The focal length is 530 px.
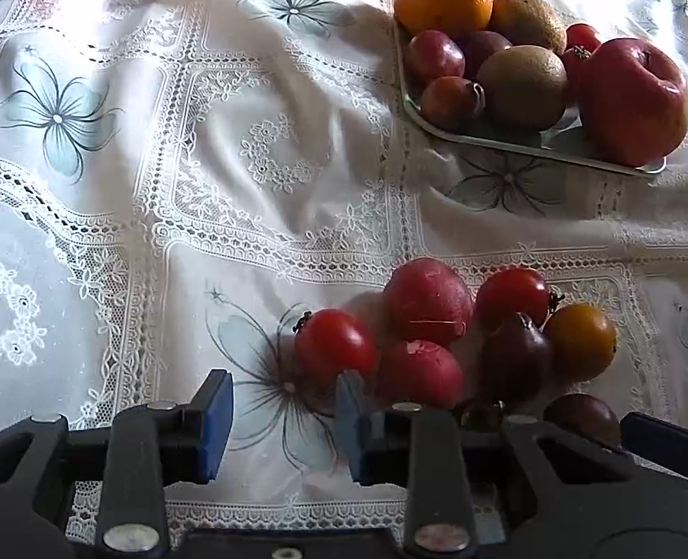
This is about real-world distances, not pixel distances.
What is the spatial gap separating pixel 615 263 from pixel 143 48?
12.23 inches

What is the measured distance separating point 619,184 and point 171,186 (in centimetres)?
26.8

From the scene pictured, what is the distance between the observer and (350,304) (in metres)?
0.254

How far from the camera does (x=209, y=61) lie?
0.293m

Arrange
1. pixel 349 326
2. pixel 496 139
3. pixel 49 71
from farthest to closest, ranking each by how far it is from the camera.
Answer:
1. pixel 496 139
2. pixel 49 71
3. pixel 349 326

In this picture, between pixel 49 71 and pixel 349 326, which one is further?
pixel 49 71

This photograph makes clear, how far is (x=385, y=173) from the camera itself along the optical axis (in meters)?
0.285

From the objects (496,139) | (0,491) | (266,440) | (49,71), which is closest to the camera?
(0,491)

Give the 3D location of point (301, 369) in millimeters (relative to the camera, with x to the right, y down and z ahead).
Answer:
(-17, 38, 220)

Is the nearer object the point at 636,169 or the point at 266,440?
the point at 266,440

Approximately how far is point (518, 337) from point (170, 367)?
15.1cm

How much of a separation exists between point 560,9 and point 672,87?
202mm

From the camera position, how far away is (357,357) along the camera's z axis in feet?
0.714

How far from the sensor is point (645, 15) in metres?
0.492

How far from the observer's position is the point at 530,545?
0.059 meters

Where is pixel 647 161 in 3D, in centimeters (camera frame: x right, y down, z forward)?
(19.5, -7.2, 29.0)

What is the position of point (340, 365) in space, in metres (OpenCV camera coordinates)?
(-0.001, 0.035, 0.215)

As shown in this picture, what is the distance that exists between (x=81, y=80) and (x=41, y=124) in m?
0.053

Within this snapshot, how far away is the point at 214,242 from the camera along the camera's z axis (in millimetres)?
236

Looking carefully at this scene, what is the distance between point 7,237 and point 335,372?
0.484 feet

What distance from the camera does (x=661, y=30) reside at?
479mm

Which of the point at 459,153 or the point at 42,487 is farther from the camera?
the point at 459,153

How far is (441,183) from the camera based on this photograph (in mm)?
289
